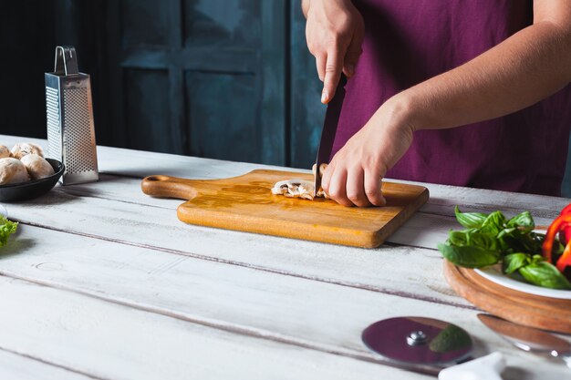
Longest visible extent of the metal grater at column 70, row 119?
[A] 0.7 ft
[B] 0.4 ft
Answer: [A] 0.7 ft
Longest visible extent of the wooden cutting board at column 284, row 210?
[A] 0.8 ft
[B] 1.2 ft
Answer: [B] 1.2 ft
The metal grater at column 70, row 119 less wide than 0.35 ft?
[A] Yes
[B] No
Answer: [A] Yes
